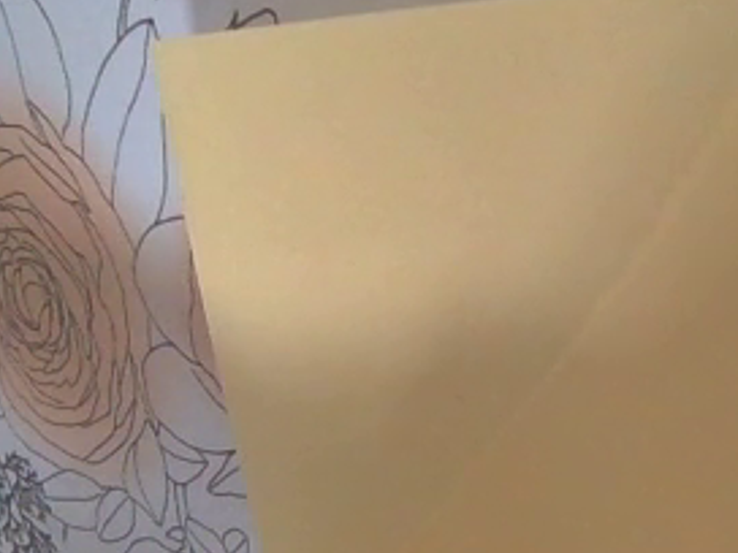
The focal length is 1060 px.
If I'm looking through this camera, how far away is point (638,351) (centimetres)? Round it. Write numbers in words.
Seven centimetres
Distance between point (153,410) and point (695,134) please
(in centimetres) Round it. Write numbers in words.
Seven centimetres
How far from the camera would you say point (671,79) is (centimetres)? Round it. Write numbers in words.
Seven centimetres
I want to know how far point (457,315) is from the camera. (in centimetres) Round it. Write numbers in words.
Eight centimetres
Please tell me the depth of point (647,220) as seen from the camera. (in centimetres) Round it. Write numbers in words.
Seven centimetres
